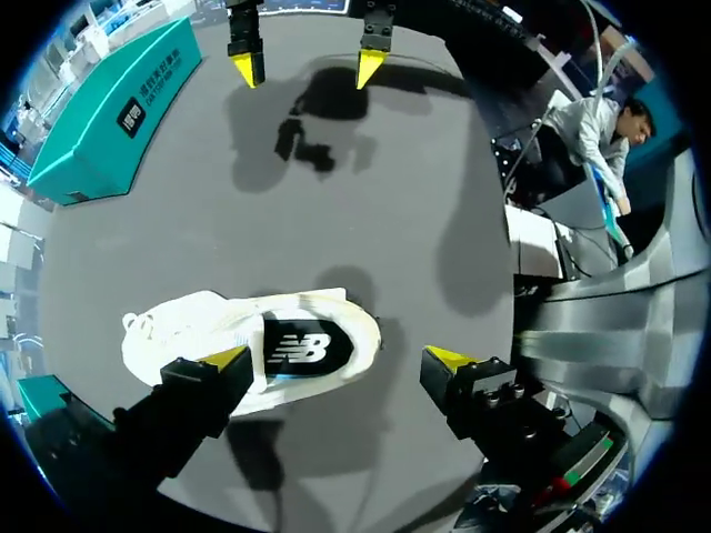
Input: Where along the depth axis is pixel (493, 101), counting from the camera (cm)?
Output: 142.5 centimeters
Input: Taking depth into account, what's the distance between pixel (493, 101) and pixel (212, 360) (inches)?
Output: 96.8 inches
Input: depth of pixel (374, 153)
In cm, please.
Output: 29.8 centimeters
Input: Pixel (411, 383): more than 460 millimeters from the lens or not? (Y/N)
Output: N
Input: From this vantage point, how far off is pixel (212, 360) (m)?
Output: 0.077 meters
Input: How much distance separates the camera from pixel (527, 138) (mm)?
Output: 1245 millimeters
